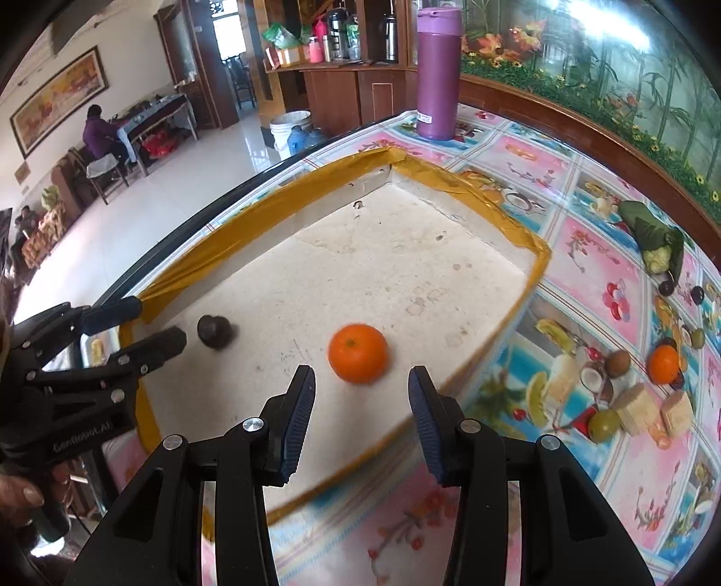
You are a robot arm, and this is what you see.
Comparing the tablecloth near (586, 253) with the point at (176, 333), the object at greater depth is the tablecloth near (586, 253).
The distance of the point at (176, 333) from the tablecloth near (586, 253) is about 36 centimetres.
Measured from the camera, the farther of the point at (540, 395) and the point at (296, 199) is the point at (296, 199).
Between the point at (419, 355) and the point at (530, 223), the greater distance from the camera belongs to the point at (530, 223).
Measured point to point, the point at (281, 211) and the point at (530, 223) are 25 centimetres apart.
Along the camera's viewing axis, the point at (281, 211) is 22 centimetres out.
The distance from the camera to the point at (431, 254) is 22 centimetres.
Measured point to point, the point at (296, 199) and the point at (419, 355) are 16 centimetres apart.
